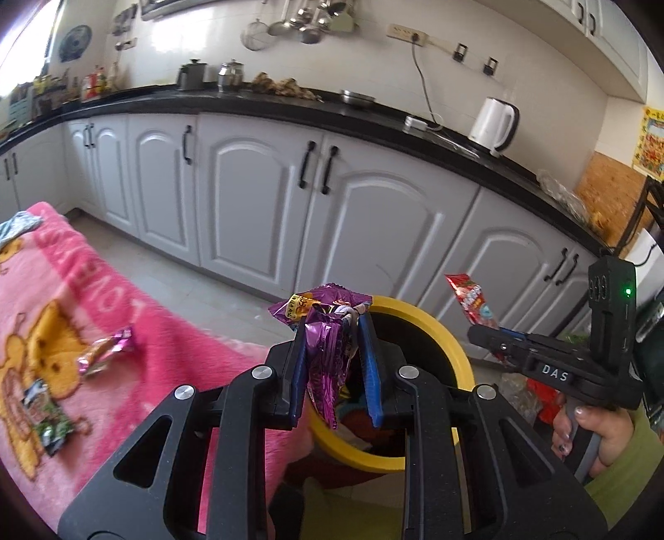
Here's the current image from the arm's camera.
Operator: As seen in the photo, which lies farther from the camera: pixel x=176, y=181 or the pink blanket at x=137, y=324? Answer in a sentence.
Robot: As for pixel x=176, y=181 and the pink blanket at x=137, y=324, the farther away is pixel x=176, y=181.
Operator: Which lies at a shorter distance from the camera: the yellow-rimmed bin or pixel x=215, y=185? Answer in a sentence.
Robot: From the camera's viewpoint, the closer of the yellow-rimmed bin and pixel x=215, y=185 is the yellow-rimmed bin.
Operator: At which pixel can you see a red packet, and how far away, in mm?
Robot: x=473, y=301, 216 mm
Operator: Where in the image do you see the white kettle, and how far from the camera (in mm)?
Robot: x=494, y=124, 693 mm
